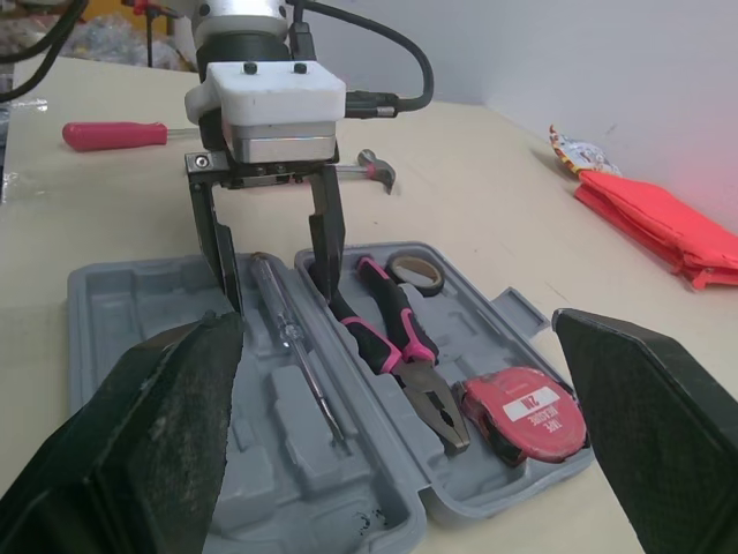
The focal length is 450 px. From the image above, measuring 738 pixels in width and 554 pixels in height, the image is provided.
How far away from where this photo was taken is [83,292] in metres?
0.237

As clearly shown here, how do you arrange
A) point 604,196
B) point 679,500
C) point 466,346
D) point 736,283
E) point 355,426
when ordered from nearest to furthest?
point 679,500 → point 355,426 → point 466,346 → point 736,283 → point 604,196

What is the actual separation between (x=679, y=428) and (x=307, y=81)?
158 millimetres

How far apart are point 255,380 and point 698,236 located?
0.532 m

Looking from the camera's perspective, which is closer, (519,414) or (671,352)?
(671,352)

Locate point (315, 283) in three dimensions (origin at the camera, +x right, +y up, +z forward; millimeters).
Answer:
(-33, -6, 291)

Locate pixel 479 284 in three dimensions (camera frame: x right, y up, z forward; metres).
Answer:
(0.093, -0.008, 0.376)

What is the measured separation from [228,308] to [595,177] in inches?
21.40

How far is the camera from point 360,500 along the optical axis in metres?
0.189

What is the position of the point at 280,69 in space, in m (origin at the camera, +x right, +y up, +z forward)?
(-0.034, 0.080, 0.177)

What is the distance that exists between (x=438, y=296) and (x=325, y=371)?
12.5cm

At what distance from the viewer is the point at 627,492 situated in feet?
0.240

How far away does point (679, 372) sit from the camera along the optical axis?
0.064 m

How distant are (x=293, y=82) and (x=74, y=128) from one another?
0.312 meters

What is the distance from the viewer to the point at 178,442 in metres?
0.064

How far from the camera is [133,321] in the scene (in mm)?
244

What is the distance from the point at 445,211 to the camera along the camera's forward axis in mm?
479

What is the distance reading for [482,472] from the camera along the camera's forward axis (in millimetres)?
217

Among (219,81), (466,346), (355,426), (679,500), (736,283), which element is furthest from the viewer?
(736,283)

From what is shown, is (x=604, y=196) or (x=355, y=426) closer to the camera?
(x=355, y=426)

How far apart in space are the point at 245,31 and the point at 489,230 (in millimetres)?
318

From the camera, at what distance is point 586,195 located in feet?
2.002
